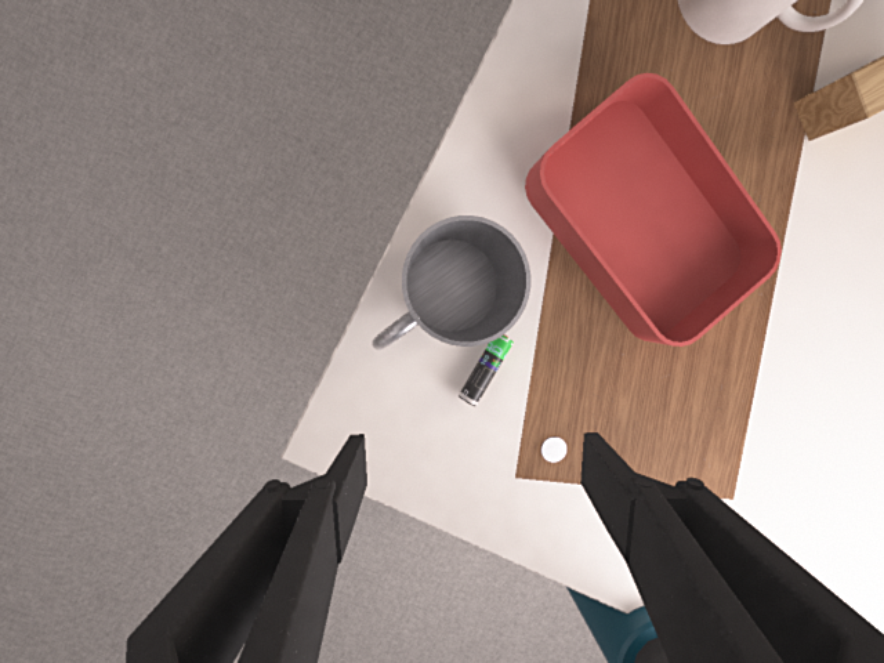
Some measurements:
How far is the battery from the end effector fingertips (inches)? Leave out the unit. 7.2
In the end effector frame, what up/down move lines me up with the tray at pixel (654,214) (inches)? Leave out the unit. Positive means down. -4.2
Give me the side offset to the spot at pixel (602,533), measured from the fingertips. Give it in inches. Leave out the unit. Positive means left. -5.4
If we only count the gripper's forward direction, how far is the coin from the fingertips (inches)? Leave out the unit. 7.5
How far are the fingers' ends from the mug @ (462,283) (inches)? Leave out the unit. 8.2
In the eye-in-hand camera, how far vertically is the block from the gripper's approach line (inches)? Leave out the unit. Count down as positive. -7.7
need to line up on the spot at pixel (572,462), how much each way
Give it in inches. Leave out the unit. Count left and down as positive. -4.2, 4.5
